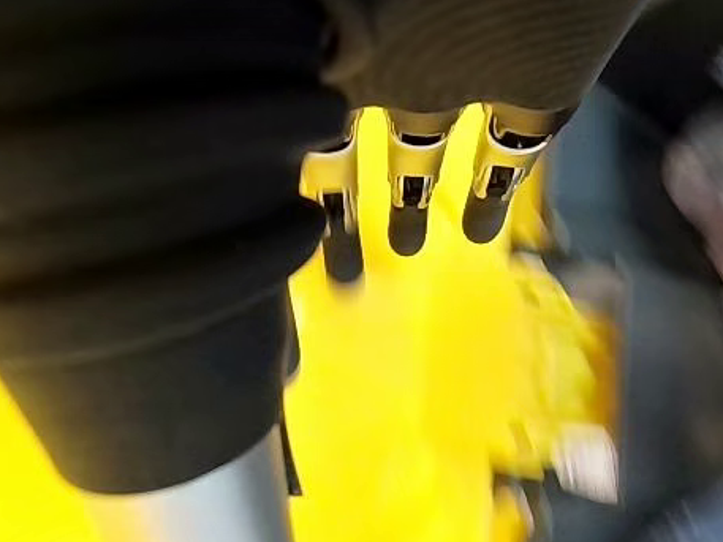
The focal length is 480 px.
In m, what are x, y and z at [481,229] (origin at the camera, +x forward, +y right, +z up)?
(0.168, 0.042, 0.014)

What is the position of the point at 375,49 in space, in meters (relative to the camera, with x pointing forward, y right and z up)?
(0.066, 0.002, 0.030)

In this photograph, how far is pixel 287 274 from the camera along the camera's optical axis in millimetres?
61

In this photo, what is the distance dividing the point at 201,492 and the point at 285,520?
18 millimetres

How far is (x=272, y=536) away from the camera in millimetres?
71

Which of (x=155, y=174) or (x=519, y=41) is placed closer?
(x=155, y=174)

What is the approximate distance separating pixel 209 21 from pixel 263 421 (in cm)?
4.9

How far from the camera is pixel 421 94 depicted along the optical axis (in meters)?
0.077

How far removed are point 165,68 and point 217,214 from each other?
0.049 feet

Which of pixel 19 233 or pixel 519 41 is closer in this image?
pixel 19 233

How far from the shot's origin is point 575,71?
2.99 inches

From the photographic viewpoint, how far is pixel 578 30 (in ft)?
0.220

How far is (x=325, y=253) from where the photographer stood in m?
0.158

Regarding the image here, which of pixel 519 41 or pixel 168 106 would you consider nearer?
pixel 168 106

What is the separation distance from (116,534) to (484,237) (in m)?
0.143

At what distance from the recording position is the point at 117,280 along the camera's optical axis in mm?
49

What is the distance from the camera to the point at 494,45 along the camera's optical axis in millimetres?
68

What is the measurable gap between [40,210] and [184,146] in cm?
1.4

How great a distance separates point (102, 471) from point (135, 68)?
0.047m

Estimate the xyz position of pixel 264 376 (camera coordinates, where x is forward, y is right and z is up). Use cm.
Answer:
(6.5, -1.3, -1.4)

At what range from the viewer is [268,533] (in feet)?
0.231
